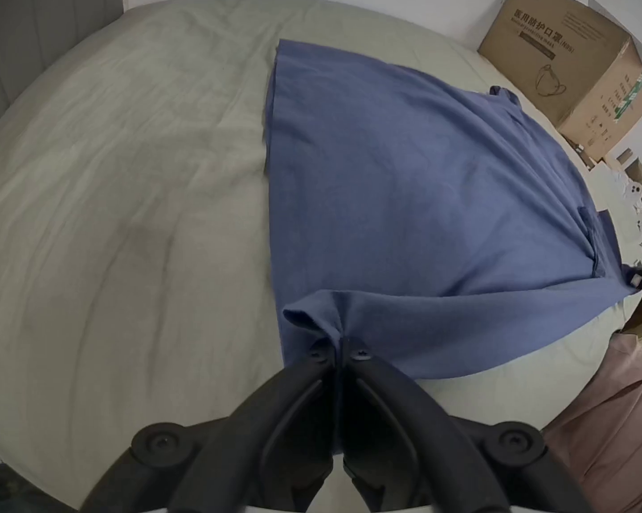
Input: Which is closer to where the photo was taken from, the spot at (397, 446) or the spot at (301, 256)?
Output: That's the spot at (397, 446).
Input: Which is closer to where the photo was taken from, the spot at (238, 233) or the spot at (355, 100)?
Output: That's the spot at (238, 233).
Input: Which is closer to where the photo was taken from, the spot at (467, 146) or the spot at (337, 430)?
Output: That's the spot at (337, 430).
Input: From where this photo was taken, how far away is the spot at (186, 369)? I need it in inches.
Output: Around 4.6 inches.
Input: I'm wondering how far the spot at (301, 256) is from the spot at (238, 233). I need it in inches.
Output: I'd say 1.7 inches.
